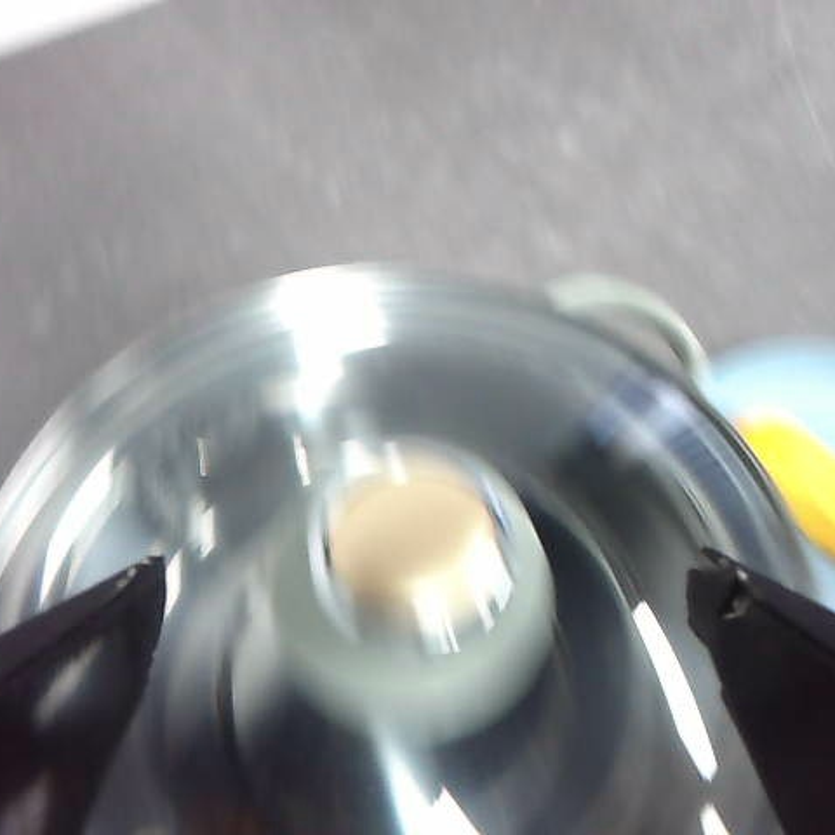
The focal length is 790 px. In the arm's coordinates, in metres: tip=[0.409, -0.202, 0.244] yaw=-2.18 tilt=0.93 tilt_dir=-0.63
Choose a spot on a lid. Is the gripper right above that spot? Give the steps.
Lid: pixel (428, 505)
Where the gripper would land: (428, 675)
Gap right in the image ≈ 0.000 m
Gap up in the image ≈ 0.031 m
Image right, in the arm's axes = (cos(yaw), sin(yaw)) = (cos(-2.18), sin(-2.18)) = (-0.572, -0.820)
Image up, in the arm's axes = (-sin(yaw), cos(yaw)) = (0.820, -0.572)
Move = gap right × image right + gap up × image up = 0.000 × (-0.572, -0.820) + 0.031 × (0.820, -0.572) = (0.025, -0.018) m
Target = tip + move = (0.409, -0.202) + (0.025, -0.018) = (0.434, -0.220) m
Distance to move = √(0.025² + (-0.018)²) = 0.031 m
Lined up (within 0.02 m)? 0.031 ≥ 0.02, so no
